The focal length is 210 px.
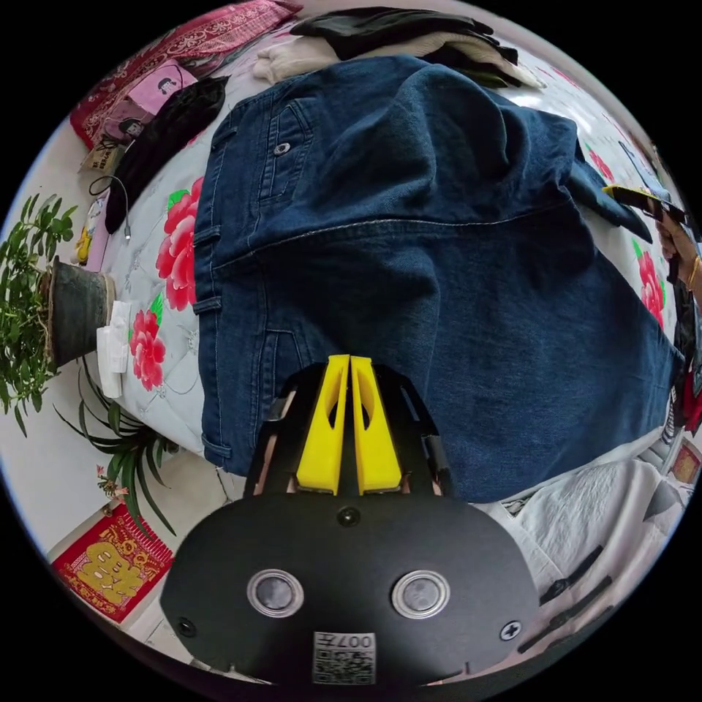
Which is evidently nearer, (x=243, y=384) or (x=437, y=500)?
(x=437, y=500)

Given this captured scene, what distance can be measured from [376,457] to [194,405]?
29.9cm

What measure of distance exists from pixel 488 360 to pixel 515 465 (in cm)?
12.8

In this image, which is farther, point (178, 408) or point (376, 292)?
point (178, 408)

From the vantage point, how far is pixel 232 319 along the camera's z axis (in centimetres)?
19.9

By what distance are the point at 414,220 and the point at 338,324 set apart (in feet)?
0.364

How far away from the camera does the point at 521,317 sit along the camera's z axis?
163 mm

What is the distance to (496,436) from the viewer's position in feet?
0.579

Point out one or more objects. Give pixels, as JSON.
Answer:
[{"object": "white sticker", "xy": [344, 657]}]

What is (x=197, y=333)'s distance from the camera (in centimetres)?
22.7

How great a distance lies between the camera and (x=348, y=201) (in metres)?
0.141

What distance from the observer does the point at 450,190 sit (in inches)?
5.26

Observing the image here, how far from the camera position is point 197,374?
0.235 m

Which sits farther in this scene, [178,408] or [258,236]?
[178,408]

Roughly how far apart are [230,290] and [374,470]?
0.220 m

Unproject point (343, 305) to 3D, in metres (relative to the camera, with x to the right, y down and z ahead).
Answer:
(-0.009, -0.046, 0.178)

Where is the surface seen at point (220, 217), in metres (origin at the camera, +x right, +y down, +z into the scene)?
(-0.155, -0.163, 0.175)

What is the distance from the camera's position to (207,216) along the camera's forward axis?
0.177 meters
